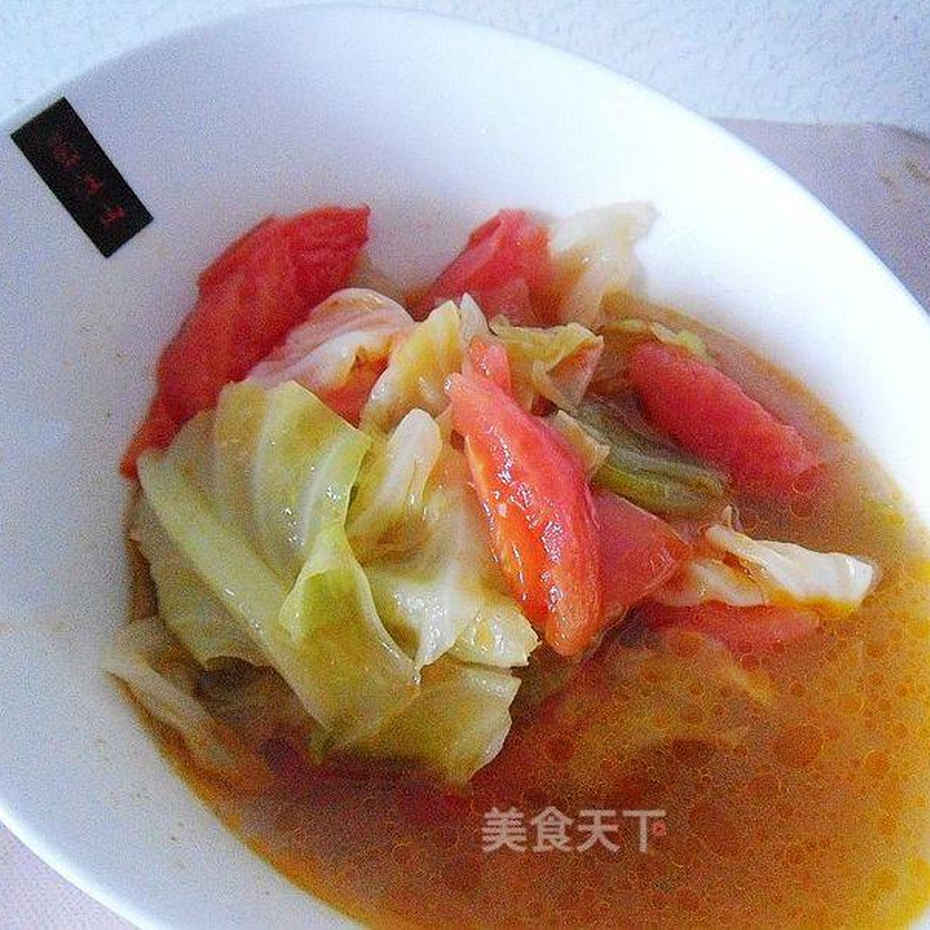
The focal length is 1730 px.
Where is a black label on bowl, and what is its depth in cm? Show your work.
Position in the image: (82, 176)
Edges: (36, 116), (128, 239)
Size in the image = sqrt((128 - 36)**2 + (239 - 116)**2) = 154 px
Physical size ~ 2.8 cm
Depth = focal length * physical size / size in the image = 1730 * 2.8 / 154 = 31.5 cm
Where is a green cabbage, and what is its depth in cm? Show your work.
Position in the image: (284, 546)
Edges: (219, 398), (370, 731)
Size in the image = sqrt((370 - 219)**2 + (731 - 398)**2) = 366 px
Physical size ~ 6.5 cm
Depth = focal length * physical size / size in the image = 1730 * 6.5 / 366 = 30.7 cm
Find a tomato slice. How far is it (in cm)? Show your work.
Position in the image: (534, 509)
Edges: (472, 370), (586, 645)
Size in the image = sqrt((586 - 472)**2 + (645 - 370)**2) = 298 px
Physical size ~ 5.2 cm
Depth = focal length * physical size / size in the image = 1730 * 5.2 / 298 = 30.2 cm
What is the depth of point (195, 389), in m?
0.329
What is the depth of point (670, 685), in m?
0.321
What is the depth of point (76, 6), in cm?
40.4
